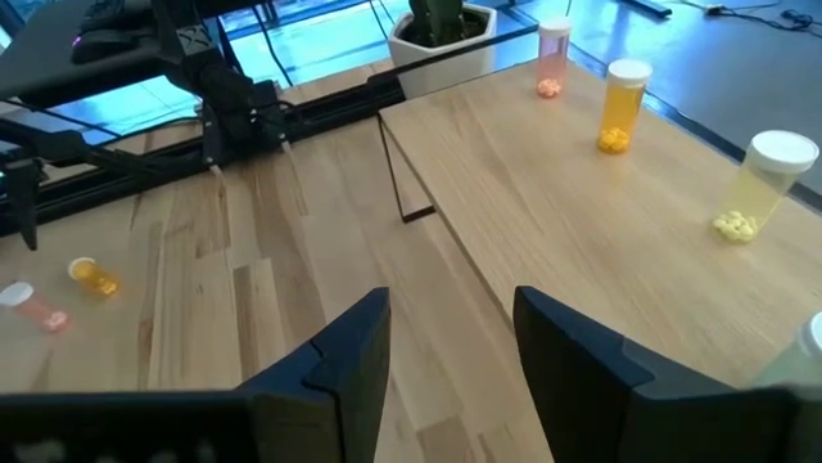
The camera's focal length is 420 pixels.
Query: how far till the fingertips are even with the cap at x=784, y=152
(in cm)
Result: 10.5 cm
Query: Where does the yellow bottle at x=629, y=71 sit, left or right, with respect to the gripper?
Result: Right
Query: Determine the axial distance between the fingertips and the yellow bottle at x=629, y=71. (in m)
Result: 0.193 m
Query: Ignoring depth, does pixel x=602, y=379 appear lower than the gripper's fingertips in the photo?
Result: Yes
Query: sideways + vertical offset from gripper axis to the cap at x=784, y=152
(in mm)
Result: 166 mm right, then 22 mm up
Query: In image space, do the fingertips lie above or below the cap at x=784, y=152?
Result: Below
